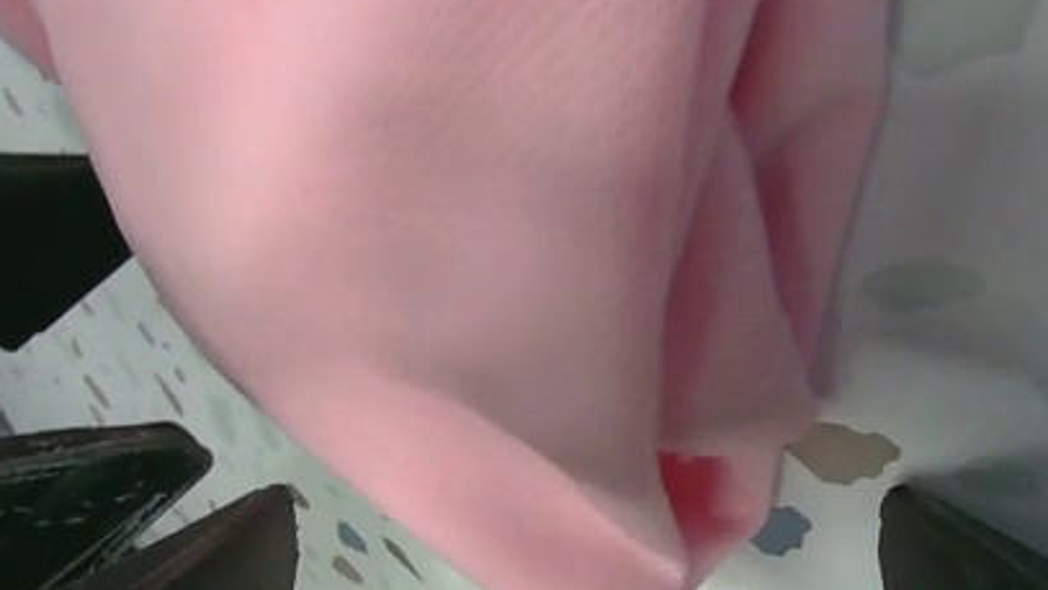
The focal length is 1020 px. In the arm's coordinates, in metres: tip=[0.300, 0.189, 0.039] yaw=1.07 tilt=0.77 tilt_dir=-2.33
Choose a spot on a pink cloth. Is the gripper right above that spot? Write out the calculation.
Pink cloth: pixel (467, 65)
Where the gripper would land: (588, 508)
Error right in the picture ≈ -0.010 m
Error up in the picture ≈ 0.066 m
Picture right, in the arm's axes = (cos(yaw), sin(yaw)) = (cos(1.07), sin(1.07)) = (0.480, 0.877)
Picture up, in the arm's axes = (-sin(yaw), cos(yaw)) = (-0.877, 0.480)
Move = error right × picture right + error up × picture up = -0.010 × (0.480, 0.877) + 0.066 × (-0.877, 0.480) = (-0.063, 0.023) m
Target = tip + move = (0.300, 0.189) + (-0.063, 0.023) = (0.237, 0.212) m
Distance to move = √((-0.063)² + 0.023²) = 0.067 m
Lined up (within 0.02 m)? 0.067 ≥ 0.02, so no
